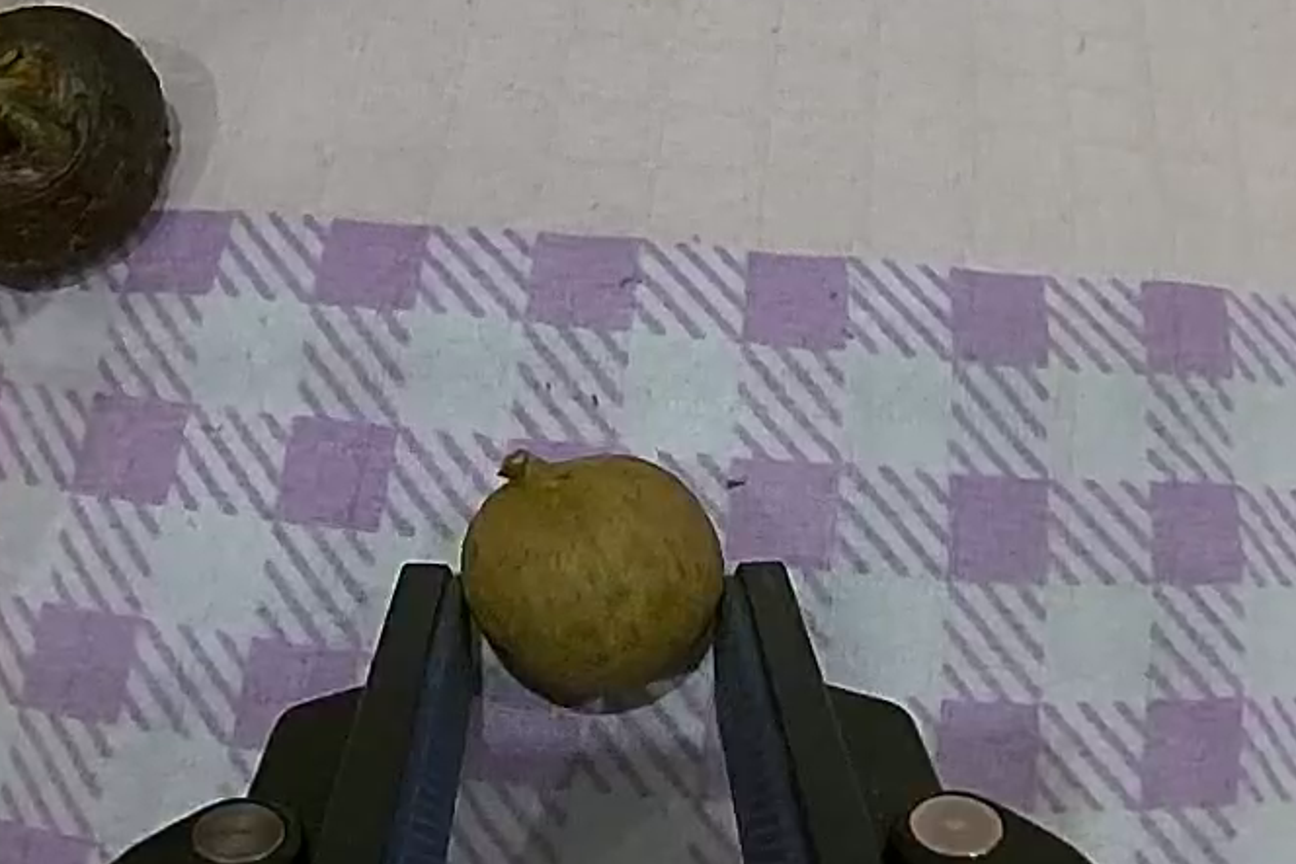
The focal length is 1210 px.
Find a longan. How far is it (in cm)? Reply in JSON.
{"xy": [590, 574], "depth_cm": 11.0}
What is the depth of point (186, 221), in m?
0.149
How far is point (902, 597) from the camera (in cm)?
12.8
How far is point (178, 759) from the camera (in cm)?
12.1
